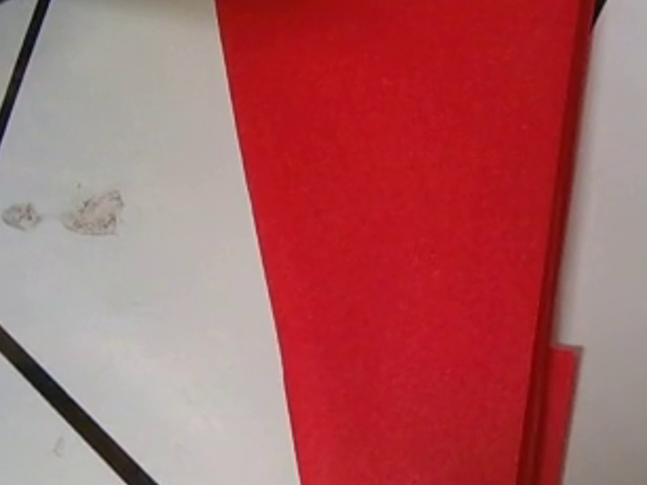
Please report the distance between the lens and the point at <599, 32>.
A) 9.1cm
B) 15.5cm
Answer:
A) 9.1cm
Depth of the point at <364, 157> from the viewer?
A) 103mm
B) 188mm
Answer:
A) 103mm
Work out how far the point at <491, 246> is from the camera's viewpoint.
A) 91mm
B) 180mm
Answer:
A) 91mm
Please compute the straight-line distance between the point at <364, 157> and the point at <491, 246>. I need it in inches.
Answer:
0.8in
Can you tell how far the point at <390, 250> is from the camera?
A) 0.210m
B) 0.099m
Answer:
B) 0.099m
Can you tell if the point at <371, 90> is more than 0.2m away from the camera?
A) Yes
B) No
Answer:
B) No
